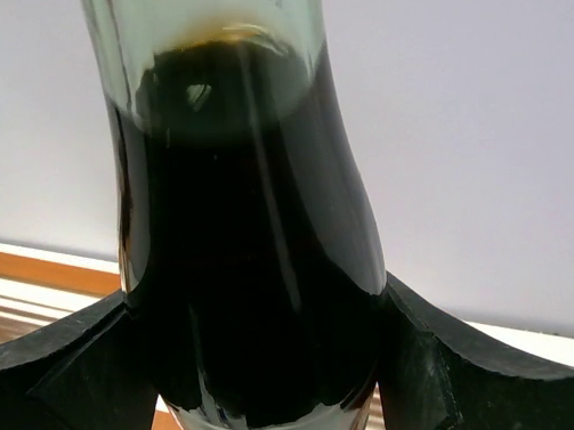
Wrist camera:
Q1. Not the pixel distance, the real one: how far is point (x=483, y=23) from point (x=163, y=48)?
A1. Just about 28.9 cm.

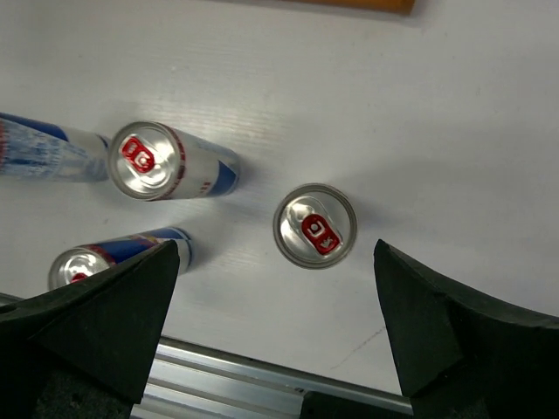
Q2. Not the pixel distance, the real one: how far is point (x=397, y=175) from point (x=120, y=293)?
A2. Just about 27.5 cm.

